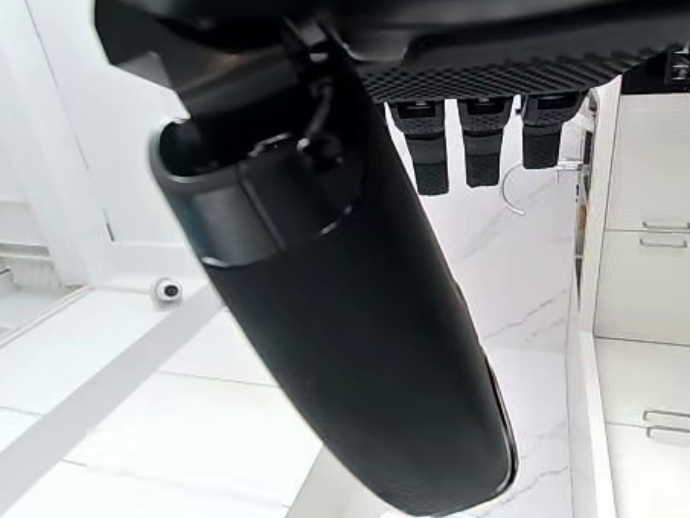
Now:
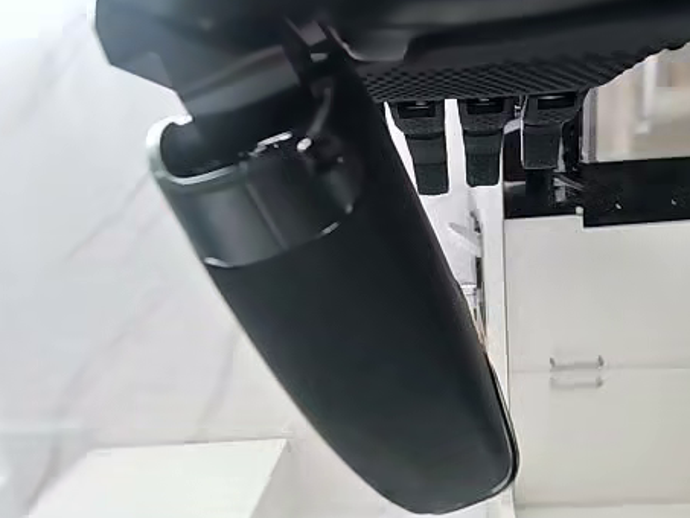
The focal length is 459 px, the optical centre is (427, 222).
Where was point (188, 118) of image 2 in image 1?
on the gripper
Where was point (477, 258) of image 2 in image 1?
[589, 132]
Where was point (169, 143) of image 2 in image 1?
on the gripper
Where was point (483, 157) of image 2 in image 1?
on the gripper
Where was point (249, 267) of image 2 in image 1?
on the gripper
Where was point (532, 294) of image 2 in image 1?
[636, 165]
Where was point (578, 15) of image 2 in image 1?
on the gripper
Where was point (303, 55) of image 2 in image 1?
on the gripper
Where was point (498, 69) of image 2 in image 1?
on the gripper
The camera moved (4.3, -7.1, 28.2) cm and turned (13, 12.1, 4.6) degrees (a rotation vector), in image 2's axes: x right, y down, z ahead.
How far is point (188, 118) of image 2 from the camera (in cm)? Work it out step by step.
Same point in image 1: it moves with the camera, so can't triangulate
Depth by eye ≈ 6.7 cm
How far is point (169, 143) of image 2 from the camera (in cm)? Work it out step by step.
Same point in image 1: it moves with the camera, so can't triangulate
Depth by eye ≈ 6.9 cm
